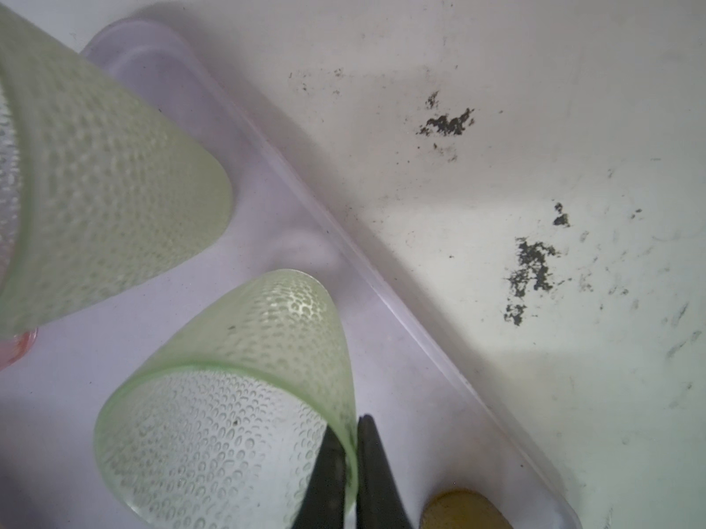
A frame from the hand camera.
Question: Is the surface at [72, 426] more in the foreground than the surface at [319, 35]?
Answer: no

Question: the surface at [283, 51] or the surface at [64, 448] nearer to camera
Use a full sentence.
Answer: Of the surface at [283, 51] and the surface at [64, 448], the lower depth value goes to the surface at [283, 51].

Question: Distance to the surface at [531, 55] exceeds distance to the surface at [80, 253] by how much? Answer in centimeters. Roughly is fine. Use a full sentence.
Answer: The front-to-back separation from the surface at [80, 253] back to the surface at [531, 55] is 9 cm.

